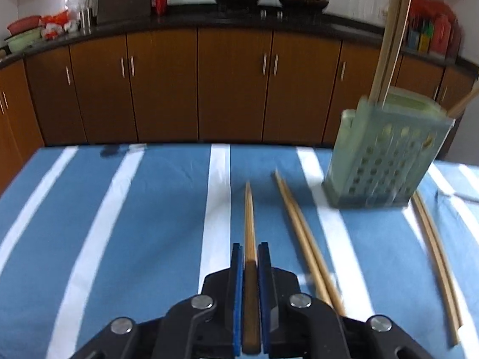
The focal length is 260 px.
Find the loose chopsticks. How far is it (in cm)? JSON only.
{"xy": [306, 242], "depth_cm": 26.8}
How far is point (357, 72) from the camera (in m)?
1.300
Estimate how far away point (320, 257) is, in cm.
25.3
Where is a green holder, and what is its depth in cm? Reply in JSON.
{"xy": [383, 161], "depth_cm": 26.8}
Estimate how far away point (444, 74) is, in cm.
126.2
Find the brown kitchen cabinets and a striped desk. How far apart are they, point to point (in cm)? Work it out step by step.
Brown kitchen cabinets: pixel (234, 81), depth ≈ 131.9 cm
Striped desk: pixel (73, 233), depth ≈ 24.6 cm
Gap across the image ≈ 63.6 cm
Depth gap = 131.9 - 24.6 = 107.3 cm
Distance = √(gap across the image² + depth gap²) = √(63.6² + 107.3²) = 124.7 cm
